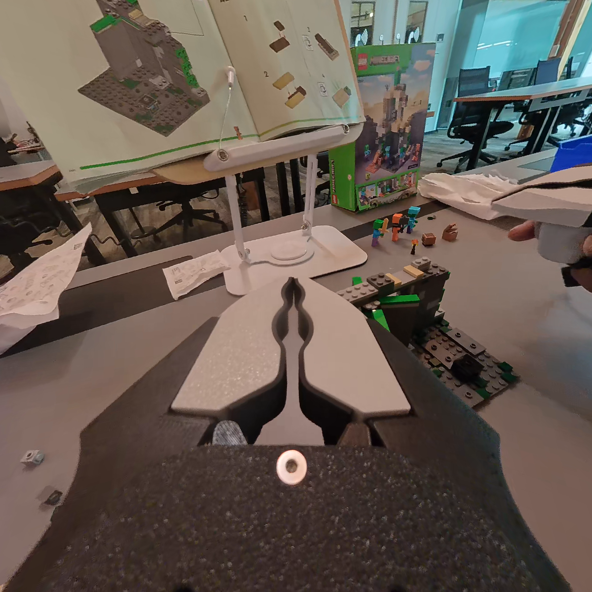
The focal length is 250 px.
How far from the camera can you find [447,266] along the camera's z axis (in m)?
0.359

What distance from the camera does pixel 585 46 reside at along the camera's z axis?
12.577ft

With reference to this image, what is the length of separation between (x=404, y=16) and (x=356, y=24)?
92.4 centimetres

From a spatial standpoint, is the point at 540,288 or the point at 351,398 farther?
the point at 540,288

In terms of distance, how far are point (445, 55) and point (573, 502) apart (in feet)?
23.192

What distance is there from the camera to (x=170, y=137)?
9.49 inches

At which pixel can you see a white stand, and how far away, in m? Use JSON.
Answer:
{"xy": [288, 253], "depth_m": 0.412}

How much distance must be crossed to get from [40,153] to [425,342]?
178.02 inches

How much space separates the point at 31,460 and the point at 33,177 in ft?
5.050

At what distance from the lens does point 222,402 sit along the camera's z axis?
0.212ft

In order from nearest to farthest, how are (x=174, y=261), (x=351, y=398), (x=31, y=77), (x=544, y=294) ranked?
(x=351, y=398), (x=31, y=77), (x=544, y=294), (x=174, y=261)

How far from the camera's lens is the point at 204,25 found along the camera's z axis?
249 mm

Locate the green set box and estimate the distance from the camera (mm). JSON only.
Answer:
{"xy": [384, 128], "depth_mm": 485}

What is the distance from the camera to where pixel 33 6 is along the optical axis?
19.1 cm

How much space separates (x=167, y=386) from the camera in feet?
0.224

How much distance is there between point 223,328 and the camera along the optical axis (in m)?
0.089

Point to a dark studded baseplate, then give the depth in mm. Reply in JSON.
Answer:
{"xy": [464, 368], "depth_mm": 211}

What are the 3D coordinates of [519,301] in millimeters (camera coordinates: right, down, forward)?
(261, 7, 291)

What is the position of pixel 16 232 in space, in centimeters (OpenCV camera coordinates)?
(-164.2, -37.5, 146.1)

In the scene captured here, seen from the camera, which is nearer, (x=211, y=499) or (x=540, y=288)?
(x=211, y=499)

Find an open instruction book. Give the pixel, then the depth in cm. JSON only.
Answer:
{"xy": [192, 73], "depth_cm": 24.5}
